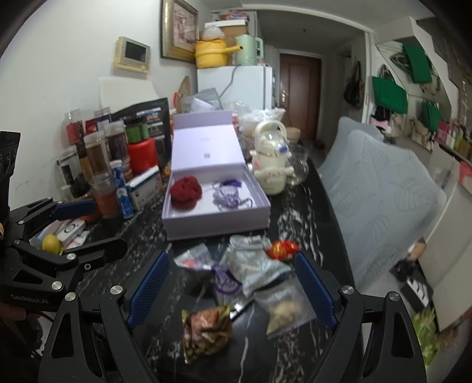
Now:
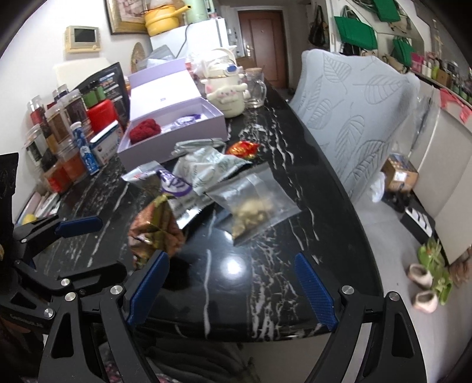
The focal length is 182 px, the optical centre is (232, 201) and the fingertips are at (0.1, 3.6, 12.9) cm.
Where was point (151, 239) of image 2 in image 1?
[214, 339]
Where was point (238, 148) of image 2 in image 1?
[281, 249]
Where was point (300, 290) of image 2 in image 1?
[307, 371]
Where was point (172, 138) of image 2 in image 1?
[219, 219]
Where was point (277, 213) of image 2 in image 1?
[302, 316]
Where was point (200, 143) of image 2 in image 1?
[252, 247]
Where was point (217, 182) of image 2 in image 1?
[262, 286]
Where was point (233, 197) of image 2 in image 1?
[273, 303]
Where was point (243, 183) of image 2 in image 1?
[283, 292]
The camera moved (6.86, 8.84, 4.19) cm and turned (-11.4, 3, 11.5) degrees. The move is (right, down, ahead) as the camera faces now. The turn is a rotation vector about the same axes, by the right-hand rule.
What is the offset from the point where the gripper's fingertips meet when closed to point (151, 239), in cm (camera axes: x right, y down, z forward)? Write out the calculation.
Same point in image 1: (214, 339)
Lens distortion: too large to triangulate
Depth ≈ 14.5 cm
Right of the camera ≈ -7.0 cm
Down from the camera ≈ 3.4 cm
From the fingertips = (right, down, depth) - fingertips = (-7.0, 3.4, 14.5) - (0.1, 3.6, 12.9) = (-7.1, -0.2, 1.6) cm
Between the fingers? no
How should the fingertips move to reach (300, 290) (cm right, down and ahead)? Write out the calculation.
Same point in image 1: (307, 371)
Lens distortion: too large to triangulate
Depth ≈ 15.0 cm
Right of the camera ≈ 6.5 cm
Down from the camera ≈ 8.6 cm
From the fingertips = (right, down, depth) - fingertips = (6.5, 8.6, 15.0) - (0.1, 3.6, 12.9) = (6.4, 5.0, 2.1) cm
Between the fingers? no
